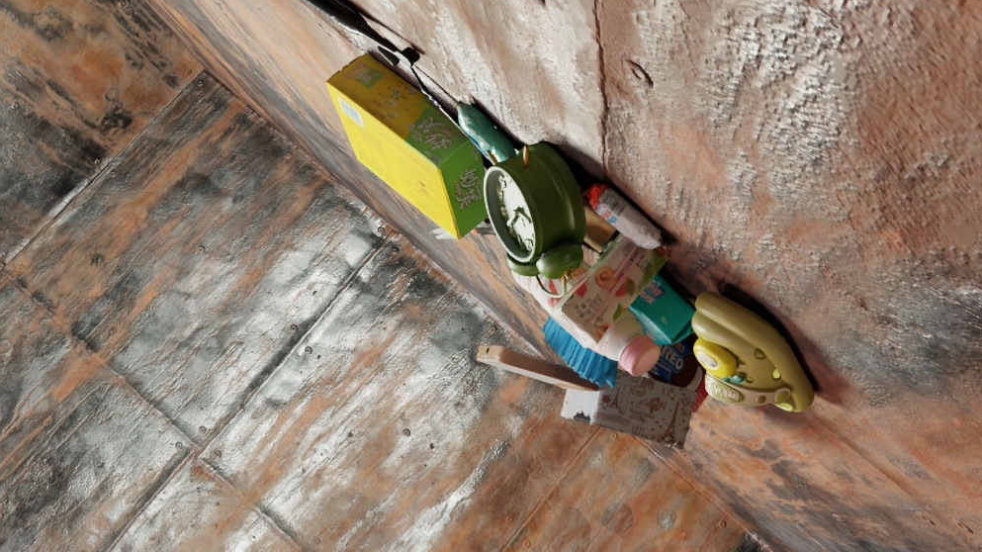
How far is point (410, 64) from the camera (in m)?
1.014
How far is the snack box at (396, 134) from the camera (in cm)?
115.3
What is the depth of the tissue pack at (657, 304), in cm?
100.8
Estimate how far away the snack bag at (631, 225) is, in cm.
85.6
